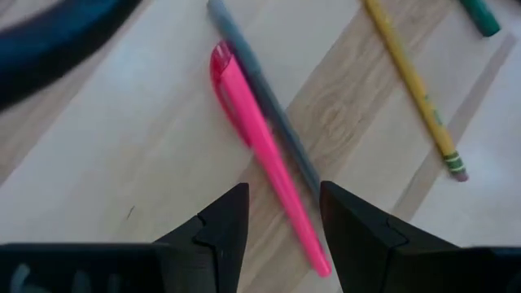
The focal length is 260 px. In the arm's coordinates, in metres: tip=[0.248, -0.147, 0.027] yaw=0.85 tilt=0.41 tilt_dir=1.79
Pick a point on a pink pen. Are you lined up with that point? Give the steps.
Pink pen: pixel (265, 155)
Spot straight below the gripper: (264, 182)
Error right in the image ≈ -0.001 m
Error up in the image ≈ 0.015 m
Image right, in the arm's axes = (cos(yaw), sin(yaw)) = (cos(0.85), sin(0.85)) = (0.660, 0.751)
Image up, in the arm's axes = (-sin(yaw), cos(yaw)) = (-0.751, 0.660)
Move = error right × image right + error up × image up = -0.001 × (0.660, 0.751) + 0.015 × (-0.751, 0.660) = (-0.012, 0.009) m
New position = tip + move = (0.248, -0.147) + (-0.012, 0.009) = (0.236, -0.138) m
Distance to move = √((-0.012)² + 0.009²) = 0.015 m
Lined up (within 0.02 m)? 0.015 < 0.02, so yes
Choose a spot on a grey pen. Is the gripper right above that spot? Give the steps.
Grey pen: pixel (265, 102)
Spot straight below the gripper: (264, 182)
Error right in the image ≈ 0.000 m
Error up in the image ≈ 0.043 m
Image right, in the arm's axes = (cos(yaw), sin(yaw)) = (cos(0.85), sin(0.85)) = (0.660, 0.751)
Image up, in the arm's axes = (-sin(yaw), cos(yaw)) = (-0.751, 0.660)
Move = error right × image right + error up × image up = 0.000 × (0.660, 0.751) + 0.043 × (-0.751, 0.660) = (-0.032, 0.028) m
New position = tip + move = (0.248, -0.147) + (-0.032, 0.028) = (0.216, -0.119) m
Distance to move = √((-0.032)² + 0.028²) = 0.043 m
Lined up (within 0.02 m)? 0.043 ≥ 0.02, so no
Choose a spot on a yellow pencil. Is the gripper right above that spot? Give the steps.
Yellow pencil: pixel (411, 82)
Spot straight below the gripper: (264, 182)
Error right in the image ≈ 0.089 m
Error up in the image ≈ 0.057 m
Image right, in the arm's axes = (cos(yaw), sin(yaw)) = (cos(0.85), sin(0.85)) = (0.660, 0.751)
Image up, in the arm's axes = (-sin(yaw), cos(yaw)) = (-0.751, 0.660)
Move = error right × image right + error up × image up = 0.089 × (0.660, 0.751) + 0.057 × (-0.751, 0.660) = (0.016, 0.104) m
New position = tip + move = (0.248, -0.147) + (0.016, 0.104) = (0.264, -0.043) m
Distance to move = √(0.016² + 0.104²) = 0.105 m
Lined up (within 0.02 m)? 0.105 ≥ 0.02, so no
